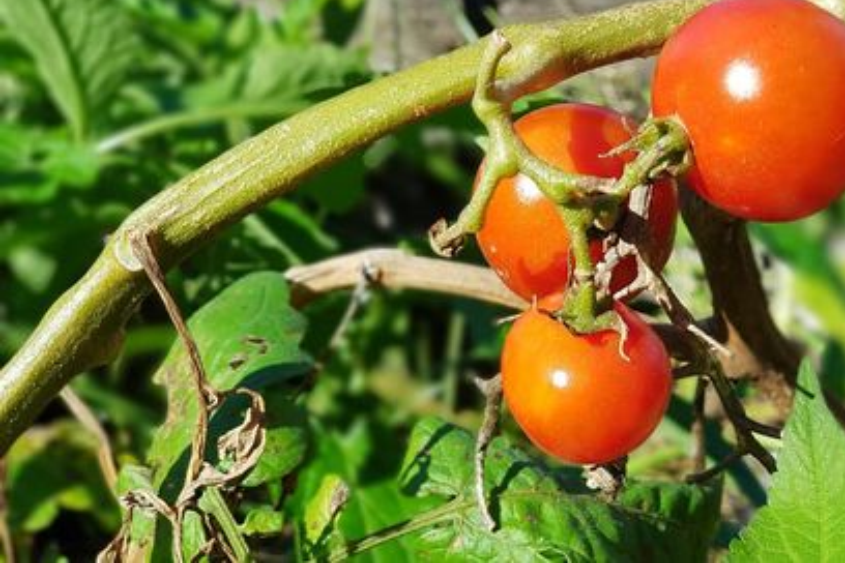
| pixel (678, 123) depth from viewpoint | 35 cm |
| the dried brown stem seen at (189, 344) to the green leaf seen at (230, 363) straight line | 5 cm |
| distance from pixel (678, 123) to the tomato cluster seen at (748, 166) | 1 cm |
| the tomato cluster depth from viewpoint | 34 cm |
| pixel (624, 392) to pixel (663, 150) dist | 3 cm |
